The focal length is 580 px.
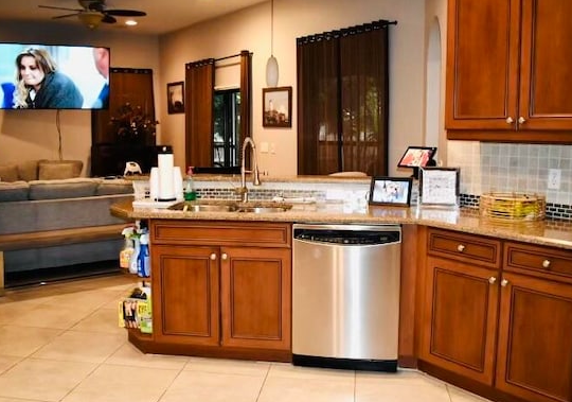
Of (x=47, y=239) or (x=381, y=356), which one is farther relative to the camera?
(x=47, y=239)

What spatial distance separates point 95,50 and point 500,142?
265 inches

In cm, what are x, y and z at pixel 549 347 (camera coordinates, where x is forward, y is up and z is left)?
(267, -67, -121)

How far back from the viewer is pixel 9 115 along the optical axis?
8946mm

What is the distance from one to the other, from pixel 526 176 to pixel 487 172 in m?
0.25

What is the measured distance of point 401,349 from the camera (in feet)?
11.0

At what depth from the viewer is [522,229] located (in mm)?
2862

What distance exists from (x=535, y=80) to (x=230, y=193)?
2.05 m

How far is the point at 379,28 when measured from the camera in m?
5.53

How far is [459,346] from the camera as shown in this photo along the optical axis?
10.1 feet

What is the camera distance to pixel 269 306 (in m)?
3.45

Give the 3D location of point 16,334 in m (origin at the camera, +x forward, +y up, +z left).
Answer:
(4.06, -0.92, 1.87)

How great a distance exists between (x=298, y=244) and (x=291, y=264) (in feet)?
0.43

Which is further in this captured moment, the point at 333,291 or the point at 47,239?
the point at 47,239

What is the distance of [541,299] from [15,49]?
25.1 feet

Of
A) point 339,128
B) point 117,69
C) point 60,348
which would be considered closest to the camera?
point 60,348

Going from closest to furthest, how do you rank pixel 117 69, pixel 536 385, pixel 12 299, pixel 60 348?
pixel 536 385 < pixel 60 348 < pixel 12 299 < pixel 117 69

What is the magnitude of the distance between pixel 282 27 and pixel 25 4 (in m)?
3.45

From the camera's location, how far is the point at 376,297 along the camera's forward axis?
3273mm

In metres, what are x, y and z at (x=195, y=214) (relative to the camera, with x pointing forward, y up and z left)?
(3.42, -0.08, 0.53)

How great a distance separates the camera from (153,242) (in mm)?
3530

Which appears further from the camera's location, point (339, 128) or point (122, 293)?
point (339, 128)

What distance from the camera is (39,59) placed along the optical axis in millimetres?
8115
